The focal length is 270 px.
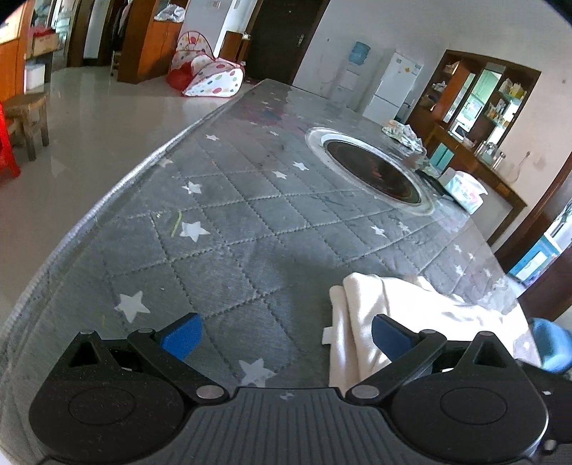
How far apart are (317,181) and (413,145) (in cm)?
73.4

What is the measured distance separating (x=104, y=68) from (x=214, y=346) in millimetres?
4452

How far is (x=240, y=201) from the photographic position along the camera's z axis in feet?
0.912

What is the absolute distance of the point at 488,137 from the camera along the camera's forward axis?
2.240 m

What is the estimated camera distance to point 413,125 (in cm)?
358.5

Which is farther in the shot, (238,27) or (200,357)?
(238,27)

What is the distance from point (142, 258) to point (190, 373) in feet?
0.491

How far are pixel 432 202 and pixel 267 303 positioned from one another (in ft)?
1.641

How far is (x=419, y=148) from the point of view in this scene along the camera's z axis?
93.0cm

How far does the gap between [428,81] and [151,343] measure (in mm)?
4916

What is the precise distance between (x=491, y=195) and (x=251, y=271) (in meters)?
2.697

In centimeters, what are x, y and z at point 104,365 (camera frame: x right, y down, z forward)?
(-5.4, 3.4, 5.9)

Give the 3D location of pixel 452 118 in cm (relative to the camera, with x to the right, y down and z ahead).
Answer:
(252.4, -204.2, 313.6)

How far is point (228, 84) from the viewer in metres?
2.428

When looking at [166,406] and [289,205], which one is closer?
[166,406]

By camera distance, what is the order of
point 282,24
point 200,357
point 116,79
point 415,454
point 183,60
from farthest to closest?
point 282,24
point 183,60
point 116,79
point 200,357
point 415,454

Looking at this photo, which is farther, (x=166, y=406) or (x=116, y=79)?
(x=116, y=79)

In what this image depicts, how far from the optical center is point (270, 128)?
18.34 inches

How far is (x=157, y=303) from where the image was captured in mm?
166

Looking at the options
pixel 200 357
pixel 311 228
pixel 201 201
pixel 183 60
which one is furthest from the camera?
pixel 183 60

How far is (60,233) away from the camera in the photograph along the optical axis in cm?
85.0

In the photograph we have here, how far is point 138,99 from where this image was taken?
200.1 cm

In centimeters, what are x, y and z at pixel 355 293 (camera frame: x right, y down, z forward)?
(5.4, 3.4, 20.6)
